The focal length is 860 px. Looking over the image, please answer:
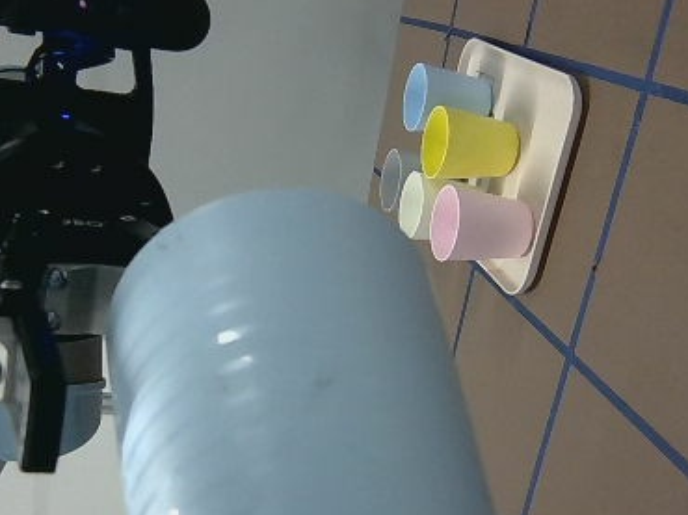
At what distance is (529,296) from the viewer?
34.66 inches

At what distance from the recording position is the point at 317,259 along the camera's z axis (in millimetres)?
151

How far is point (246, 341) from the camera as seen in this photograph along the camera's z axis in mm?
139

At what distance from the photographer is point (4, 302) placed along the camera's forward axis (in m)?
0.194

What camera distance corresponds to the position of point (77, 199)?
0.269m

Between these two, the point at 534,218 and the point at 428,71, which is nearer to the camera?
the point at 534,218

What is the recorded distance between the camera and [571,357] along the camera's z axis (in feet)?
2.597

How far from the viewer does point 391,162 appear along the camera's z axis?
113.3 centimetres

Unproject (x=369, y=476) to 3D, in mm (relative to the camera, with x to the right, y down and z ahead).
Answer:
(4, 32, 126)

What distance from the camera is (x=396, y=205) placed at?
44.51 inches

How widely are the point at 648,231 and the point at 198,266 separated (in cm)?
60.7

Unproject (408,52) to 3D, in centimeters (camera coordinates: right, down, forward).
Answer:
(9.5, -30.7, 132.3)

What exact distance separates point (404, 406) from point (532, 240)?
0.748 metres

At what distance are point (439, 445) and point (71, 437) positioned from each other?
0.157 meters

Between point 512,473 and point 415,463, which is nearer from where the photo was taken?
point 415,463

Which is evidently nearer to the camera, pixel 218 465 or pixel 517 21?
pixel 218 465

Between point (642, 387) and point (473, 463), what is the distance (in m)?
0.586

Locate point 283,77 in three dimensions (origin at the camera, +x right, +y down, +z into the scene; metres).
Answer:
(-0.154, -0.456, 2.197)

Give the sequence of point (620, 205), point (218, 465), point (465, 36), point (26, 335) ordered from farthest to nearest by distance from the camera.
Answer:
point (465, 36)
point (620, 205)
point (26, 335)
point (218, 465)

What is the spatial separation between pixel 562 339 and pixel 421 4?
2.146 ft

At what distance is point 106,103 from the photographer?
0.288 m

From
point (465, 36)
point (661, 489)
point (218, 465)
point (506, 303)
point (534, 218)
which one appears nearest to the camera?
point (218, 465)

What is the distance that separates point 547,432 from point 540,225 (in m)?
0.195
